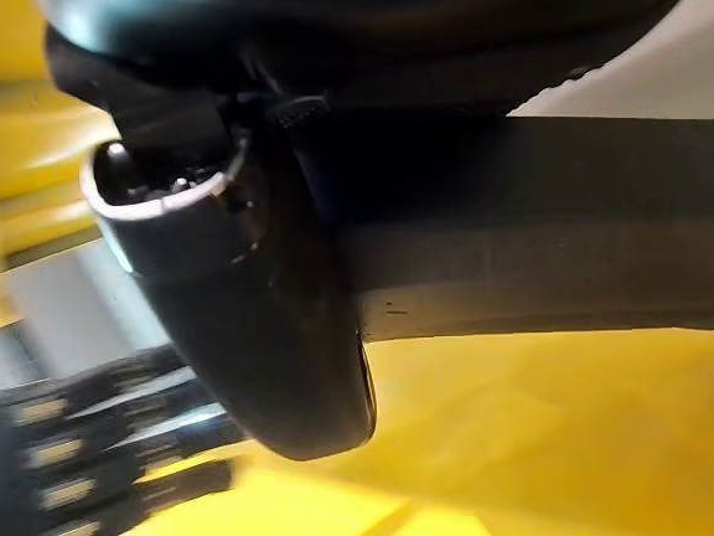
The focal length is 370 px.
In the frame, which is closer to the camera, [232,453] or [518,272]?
[518,272]

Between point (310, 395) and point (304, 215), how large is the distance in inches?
1.50

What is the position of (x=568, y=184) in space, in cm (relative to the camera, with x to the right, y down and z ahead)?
(4.8, -1.9, 8.5)

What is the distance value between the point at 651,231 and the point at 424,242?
5.1 cm

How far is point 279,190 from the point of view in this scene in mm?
62

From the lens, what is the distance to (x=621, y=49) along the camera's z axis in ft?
0.17

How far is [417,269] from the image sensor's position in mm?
84

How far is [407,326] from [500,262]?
0.085 ft

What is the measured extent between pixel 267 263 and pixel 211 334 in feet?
0.06

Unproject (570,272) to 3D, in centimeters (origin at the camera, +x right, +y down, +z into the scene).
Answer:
(5.0, 0.1, 8.7)

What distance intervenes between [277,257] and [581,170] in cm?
7.3

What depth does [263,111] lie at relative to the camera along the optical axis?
0.203 feet

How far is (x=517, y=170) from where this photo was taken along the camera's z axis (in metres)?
0.09

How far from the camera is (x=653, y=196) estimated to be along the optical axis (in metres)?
0.09

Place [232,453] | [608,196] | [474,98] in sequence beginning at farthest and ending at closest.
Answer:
1. [232,453]
2. [608,196]
3. [474,98]

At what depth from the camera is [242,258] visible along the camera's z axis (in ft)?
0.20

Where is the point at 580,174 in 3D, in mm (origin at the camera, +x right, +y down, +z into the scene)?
(51, -21, 86)

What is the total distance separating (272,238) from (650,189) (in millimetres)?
86

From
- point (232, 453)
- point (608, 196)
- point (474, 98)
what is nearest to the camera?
point (474, 98)

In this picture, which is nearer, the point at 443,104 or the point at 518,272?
the point at 443,104

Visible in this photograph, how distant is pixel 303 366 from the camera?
7.4cm

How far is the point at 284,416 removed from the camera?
8.1cm

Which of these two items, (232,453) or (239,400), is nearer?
(239,400)
